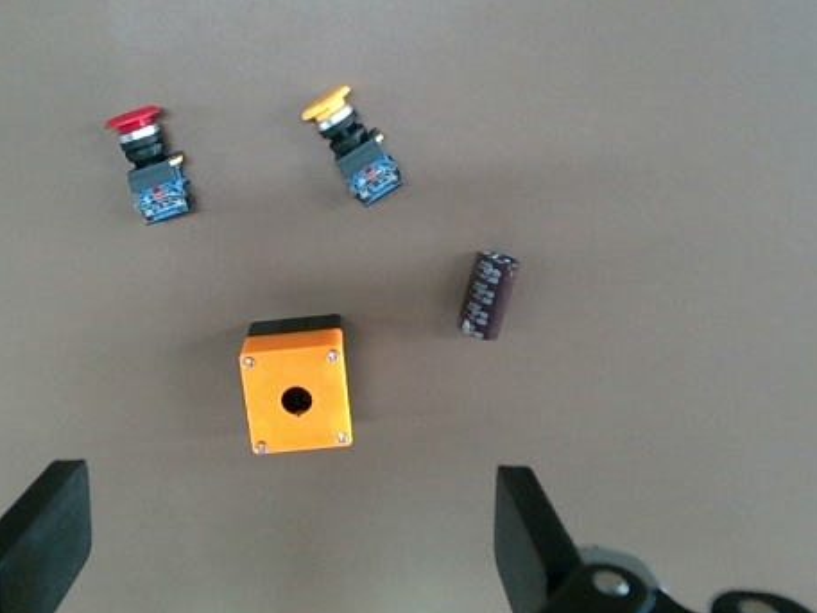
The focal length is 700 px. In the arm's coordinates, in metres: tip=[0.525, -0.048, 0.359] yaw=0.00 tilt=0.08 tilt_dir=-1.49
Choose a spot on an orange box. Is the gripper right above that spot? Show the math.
Orange box: at (294, 386)
Spot straight below the gripper: (322, 214)
Gap right in the image ~ -0.020 m
Gap up in the image ~ -0.111 m
Image right, in the arm's axes = (cos(yaw), sin(yaw)) = (cos(0.00), sin(0.00)) = (1.000, 0.000)
Image up, in the arm's axes = (-sin(yaw), cos(yaw)) = (0.000, 1.000)
Move = gap right * image right + gap up * image up = -0.020 * (1.000, 0.000) + (-0.111) * (0.000, 1.000) = (-0.020, -0.111) m
New position = tip + move = (0.525, -0.048) + (-0.020, -0.111) = (0.505, -0.159) m
Distance to move = sqrt((-0.020)**2 + (-0.111)**2) = 0.113 m
Lined up (within 0.02 m)? 0.113 >= 0.02, so no
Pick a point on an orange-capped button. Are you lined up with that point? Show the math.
Orange-capped button: at (355, 147)
Spot straight below the gripper: (322, 214)
Gap right in the image ~ 0.024 m
Gap up in the image ~ 0.052 m
Image right, in the arm's axes = (cos(yaw), sin(yaw)) = (cos(0.00), sin(0.00)) = (1.000, 0.000)
Image up, in the arm's axes = (-sin(yaw), cos(yaw)) = (0.000, 1.000)
Move = gap right * image right + gap up * image up = 0.024 * (1.000, 0.000) + 0.052 * (0.000, 1.000) = (0.024, 0.052) m
New position = tip + move = (0.525, -0.048) + (0.024, 0.052) = (0.549, 0.004) m
Distance to move = sqrt(0.024**2 + 0.052**2) = 0.057 m
Lined up (within 0.02 m)? 0.057 >= 0.02, so no
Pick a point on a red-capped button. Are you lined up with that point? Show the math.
Red-capped button: at (147, 171)
Spot straight below the gripper: (322, 214)
Gap right in the image ~ -0.120 m
Gap up in the image ~ 0.037 m
Image right, in the arm's axes = (cos(yaw), sin(yaw)) = (cos(0.00), sin(0.00)) = (1.000, 0.000)
Image up, in the arm's axes = (-sin(yaw), cos(yaw)) = (0.000, 1.000)
Move = gap right * image right + gap up * image up = -0.120 * (1.000, 0.000) + 0.037 * (0.000, 1.000) = (-0.120, 0.037) m
New position = tip + move = (0.525, -0.048) + (-0.120, 0.037) = (0.405, -0.011) m
Distance to move = sqrt((-0.120)**2 + 0.037**2) = 0.126 m
Lined up (within 0.02 m)? 0.126 >= 0.02, so no
